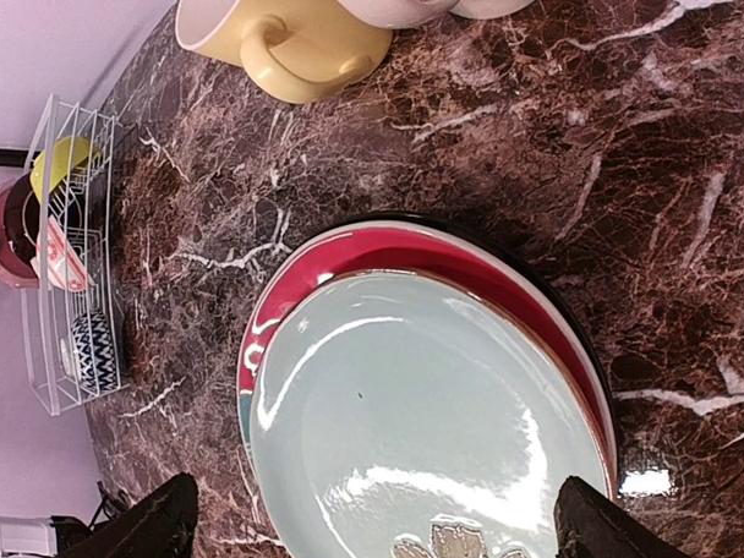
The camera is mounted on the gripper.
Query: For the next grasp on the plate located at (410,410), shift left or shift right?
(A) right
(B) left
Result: (A)
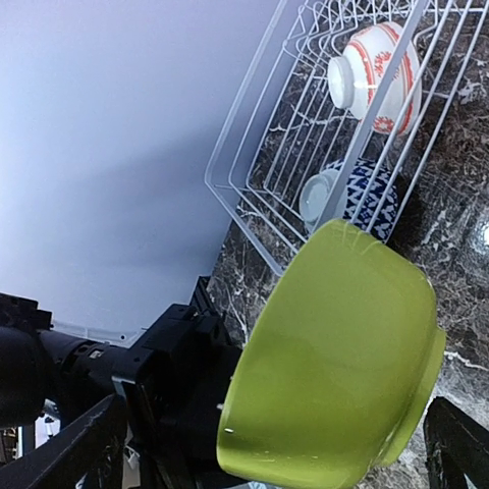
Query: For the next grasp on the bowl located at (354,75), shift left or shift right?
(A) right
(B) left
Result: (A)
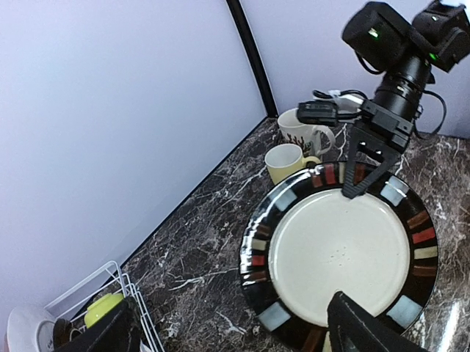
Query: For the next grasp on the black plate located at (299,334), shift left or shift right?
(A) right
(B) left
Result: (A)
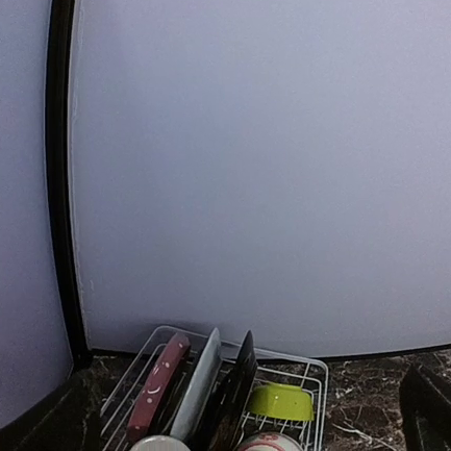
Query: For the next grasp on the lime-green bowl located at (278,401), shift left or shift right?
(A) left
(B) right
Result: (B)
